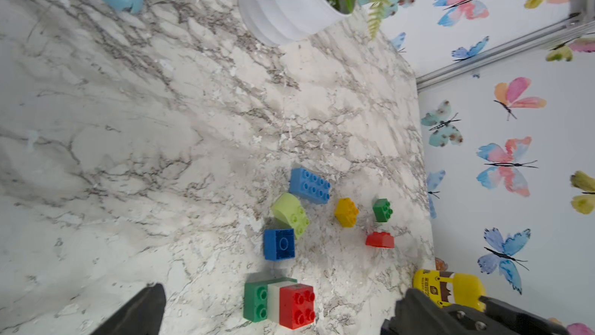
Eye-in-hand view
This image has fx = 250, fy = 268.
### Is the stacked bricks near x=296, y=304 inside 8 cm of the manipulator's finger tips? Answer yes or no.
No.

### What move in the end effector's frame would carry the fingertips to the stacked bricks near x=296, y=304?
Right 1.8 cm, down 14.6 cm, forward 9.6 cm.

